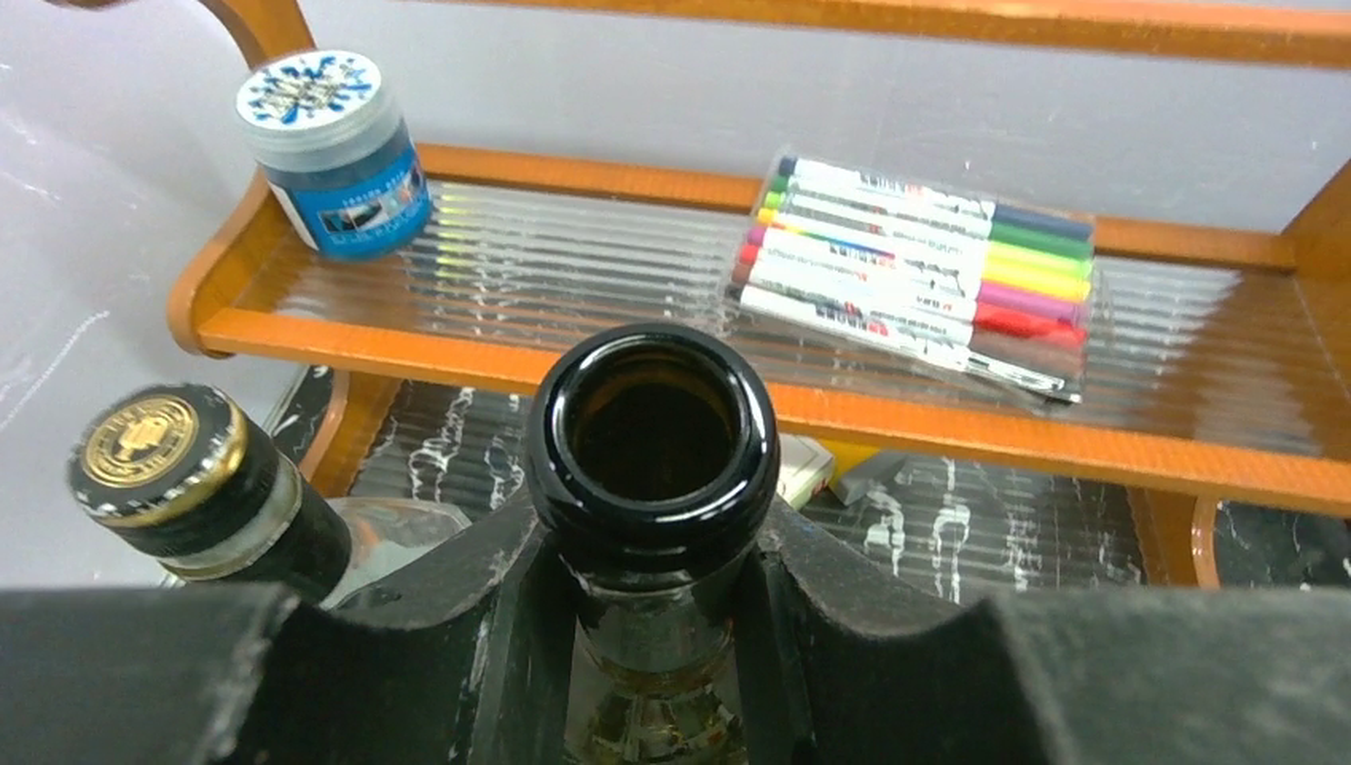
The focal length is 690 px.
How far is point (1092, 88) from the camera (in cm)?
40.8
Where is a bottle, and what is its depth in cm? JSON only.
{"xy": [649, 429], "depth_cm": 9.8}
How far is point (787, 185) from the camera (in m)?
0.32
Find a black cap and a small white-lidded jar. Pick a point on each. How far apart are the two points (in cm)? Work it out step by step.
Black cap: at (171, 477), depth: about 11.6 cm
Small white-lidded jar: at (316, 107), depth: about 27.4 cm
Gap in the image plane: about 14.0 cm
Depth gap = 27.4 - 11.6 = 15.8 cm
Distance = sqrt(gap in the image plane^2 + depth gap^2) = sqrt(14.0^2 + 15.8^2) = 21.1 cm
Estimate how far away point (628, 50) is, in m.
0.43
